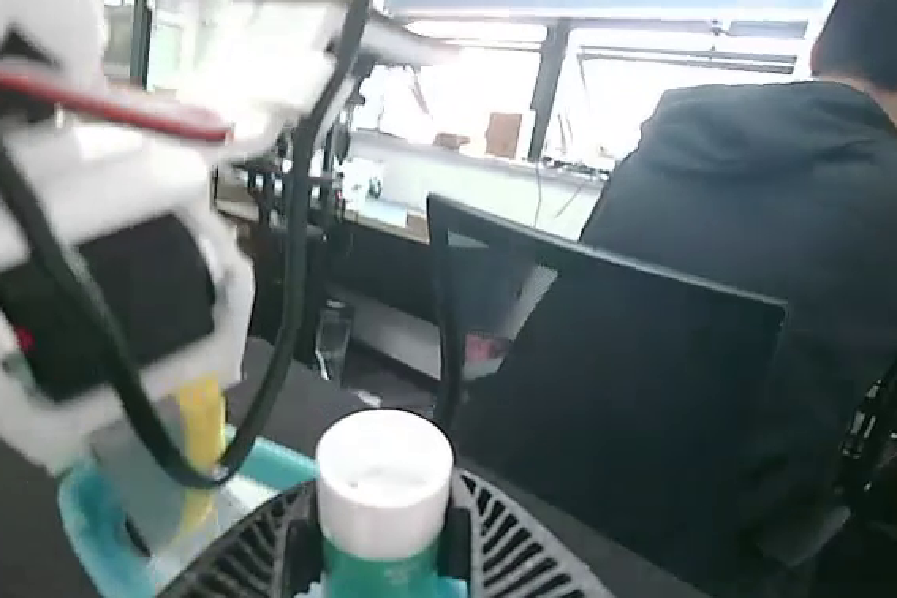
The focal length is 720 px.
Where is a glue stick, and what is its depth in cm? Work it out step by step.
Position in the image: (382, 570)
Edges: (325, 562), (435, 562)
Span in the image = 435 − 325 = 110 px
Physical span ≈ 1.9 cm
Depth = focal length × physical span / span in the image = 720 × 1.9 / 110 = 12.4 cm
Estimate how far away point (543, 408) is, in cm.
76.4
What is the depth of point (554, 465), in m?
0.763
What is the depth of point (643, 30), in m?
2.239
